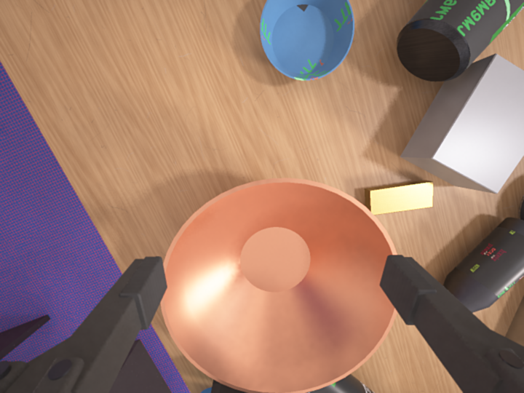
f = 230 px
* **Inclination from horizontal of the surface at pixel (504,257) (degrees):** 46
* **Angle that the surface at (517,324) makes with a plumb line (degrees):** 0
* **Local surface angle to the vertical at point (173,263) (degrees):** 28
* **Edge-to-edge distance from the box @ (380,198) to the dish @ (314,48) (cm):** 12.7
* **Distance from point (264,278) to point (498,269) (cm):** 25.3
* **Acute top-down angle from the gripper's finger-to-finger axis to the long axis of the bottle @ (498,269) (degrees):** 52
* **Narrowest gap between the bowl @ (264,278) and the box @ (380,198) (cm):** 4.5
